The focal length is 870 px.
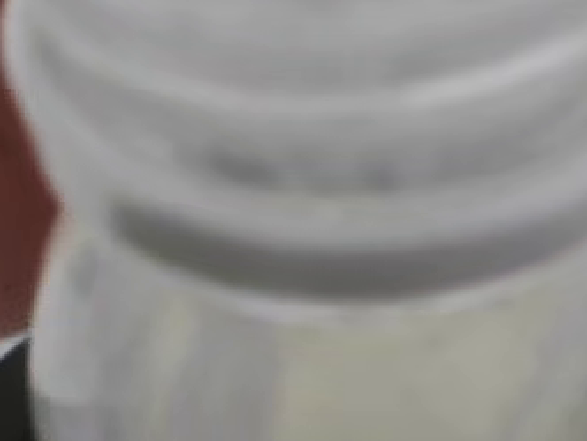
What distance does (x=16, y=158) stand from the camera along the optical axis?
160 mm

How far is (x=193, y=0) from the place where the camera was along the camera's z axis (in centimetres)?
28.2

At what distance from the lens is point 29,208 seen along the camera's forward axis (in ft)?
0.552

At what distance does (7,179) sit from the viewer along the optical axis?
16.1cm

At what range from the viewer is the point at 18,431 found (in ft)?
0.278

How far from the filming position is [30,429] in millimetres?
86
